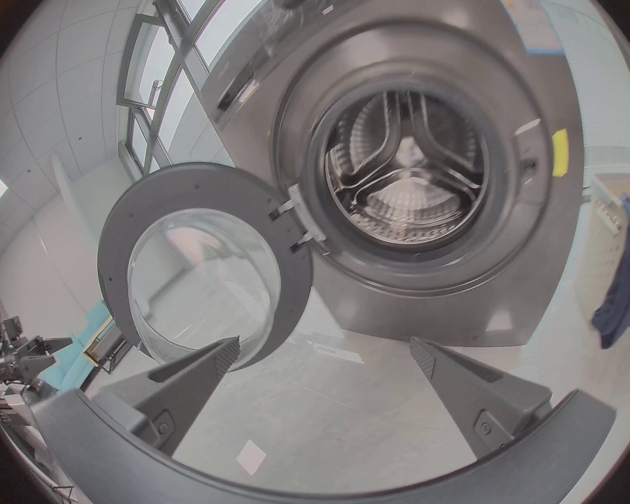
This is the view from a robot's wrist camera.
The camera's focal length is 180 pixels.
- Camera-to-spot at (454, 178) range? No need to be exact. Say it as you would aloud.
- Forty centimetres
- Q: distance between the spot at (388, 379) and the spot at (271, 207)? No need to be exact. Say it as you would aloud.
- Fifty-four centimetres
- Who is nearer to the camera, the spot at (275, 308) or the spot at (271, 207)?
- The spot at (271, 207)
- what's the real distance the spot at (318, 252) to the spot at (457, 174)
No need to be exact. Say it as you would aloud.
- Forty-three centimetres
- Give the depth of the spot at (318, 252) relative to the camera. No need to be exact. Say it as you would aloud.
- Forty-three centimetres
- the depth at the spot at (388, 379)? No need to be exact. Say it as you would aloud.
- Forty-three centimetres
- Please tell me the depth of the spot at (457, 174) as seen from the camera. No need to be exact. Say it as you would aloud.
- Thirty-nine centimetres
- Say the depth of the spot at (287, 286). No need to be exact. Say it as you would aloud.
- Thirty-eight centimetres
